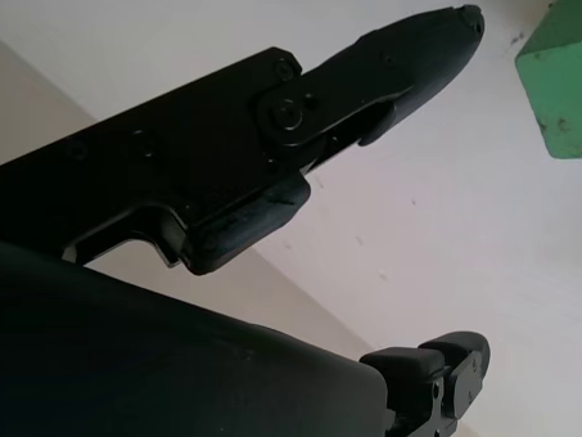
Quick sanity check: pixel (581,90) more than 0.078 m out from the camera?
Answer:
yes
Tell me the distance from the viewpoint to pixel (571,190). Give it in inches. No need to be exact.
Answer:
From the lens, pixel (571,190) is about 10 in away.
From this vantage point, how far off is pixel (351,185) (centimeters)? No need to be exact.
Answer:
From the viewpoint of this photo, pixel (351,185) is 39 cm away.
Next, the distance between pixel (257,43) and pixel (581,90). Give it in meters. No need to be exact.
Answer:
The Euclidean distance from pixel (257,43) to pixel (581,90) measures 0.23 m.
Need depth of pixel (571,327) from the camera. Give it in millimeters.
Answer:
In this image, the depth of pixel (571,327) is roughly 339 mm.
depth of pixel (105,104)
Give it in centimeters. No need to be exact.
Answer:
From where the picture was taken, pixel (105,104) is about 62 cm away.
